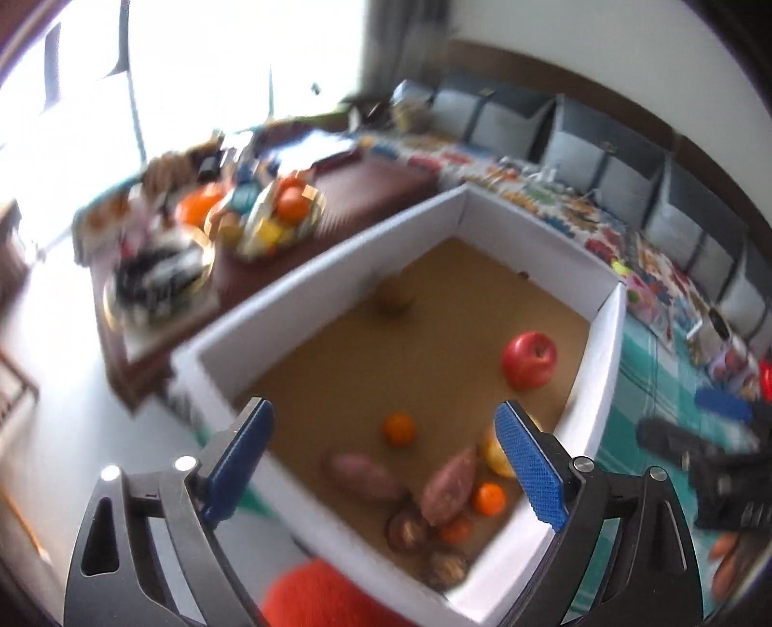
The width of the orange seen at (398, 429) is 1.2 inches.
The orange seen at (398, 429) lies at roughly 10.4 inches from the camera.
